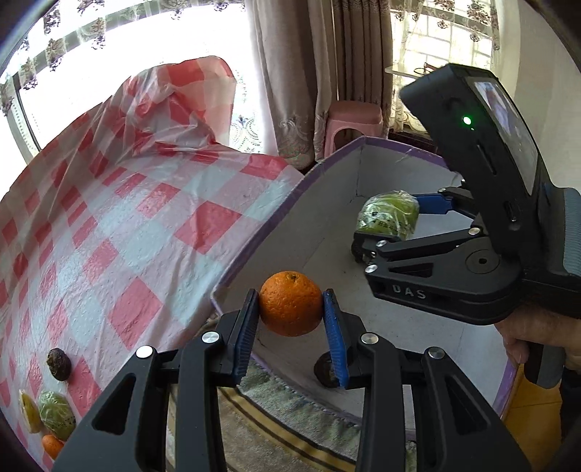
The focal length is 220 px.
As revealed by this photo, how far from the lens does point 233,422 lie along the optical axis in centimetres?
10.7

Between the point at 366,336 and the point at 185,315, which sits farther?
the point at 185,315

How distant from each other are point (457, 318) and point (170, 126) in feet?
1.409

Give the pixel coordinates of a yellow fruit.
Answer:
[28,415]

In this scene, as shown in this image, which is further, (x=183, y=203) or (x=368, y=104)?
(x=368, y=104)

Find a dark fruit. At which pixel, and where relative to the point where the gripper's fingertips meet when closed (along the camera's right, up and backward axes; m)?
(324, 370), offset (0.033, -0.093, -0.064)

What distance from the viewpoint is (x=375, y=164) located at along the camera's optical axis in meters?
0.315

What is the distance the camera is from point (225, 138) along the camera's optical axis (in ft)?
1.230

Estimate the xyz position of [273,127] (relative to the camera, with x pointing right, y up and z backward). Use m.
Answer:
(-0.093, 0.567, -1.017)

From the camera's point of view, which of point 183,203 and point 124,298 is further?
point 183,203

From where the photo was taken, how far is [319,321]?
4.54 inches

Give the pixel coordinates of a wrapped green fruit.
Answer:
(56,414)

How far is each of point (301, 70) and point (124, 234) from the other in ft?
3.138

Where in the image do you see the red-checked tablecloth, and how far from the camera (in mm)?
[120, 217], 245 mm

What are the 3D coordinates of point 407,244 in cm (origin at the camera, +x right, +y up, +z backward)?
(6.9, -0.2, -12.2)

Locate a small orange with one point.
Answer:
[52,446]

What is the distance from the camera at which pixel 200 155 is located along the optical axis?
0.309 m

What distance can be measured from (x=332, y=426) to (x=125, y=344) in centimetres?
17.7

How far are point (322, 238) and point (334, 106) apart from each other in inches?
38.41

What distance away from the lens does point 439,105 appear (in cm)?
5.2

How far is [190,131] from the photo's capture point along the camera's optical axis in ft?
0.938

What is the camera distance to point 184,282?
0.569 ft
